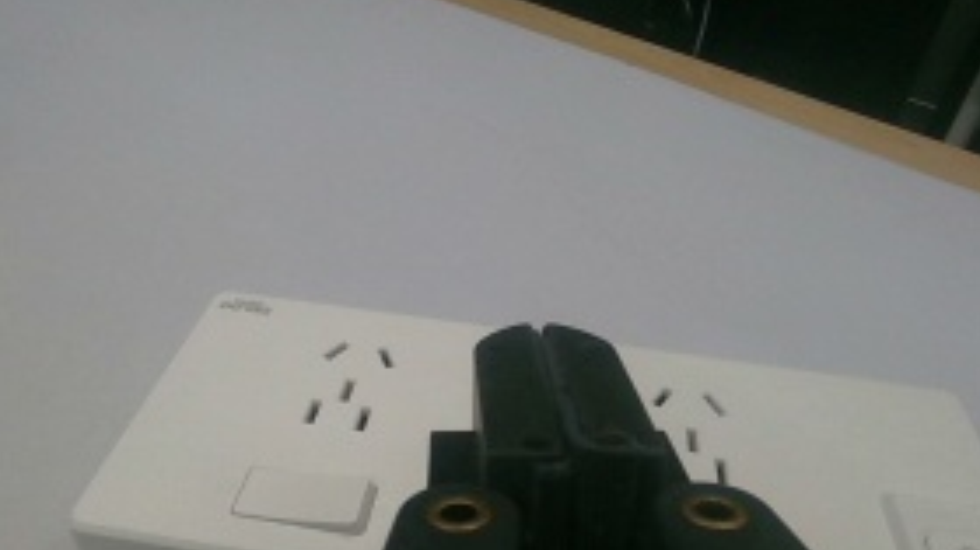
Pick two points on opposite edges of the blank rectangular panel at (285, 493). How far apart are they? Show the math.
Real size ≈ 3.1 cm
Opposite edges: (238, 487), (370, 506)
Size in pixels = sqrt((370 - 238)^2 + (506 - 487)^2) = 133 px
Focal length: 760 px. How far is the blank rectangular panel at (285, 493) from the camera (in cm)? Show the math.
Distance = focal length * real size / size in pixels = 760 * 3.1 / 133 = 17.7 cm
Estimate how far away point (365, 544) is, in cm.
16.4
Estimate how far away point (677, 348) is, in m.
0.258
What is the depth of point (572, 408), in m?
0.083
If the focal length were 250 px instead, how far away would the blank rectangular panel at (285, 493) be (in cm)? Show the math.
Distance = focal length * real size / size in pixels = 250 * 3.1 / 133 = 5.8 cm
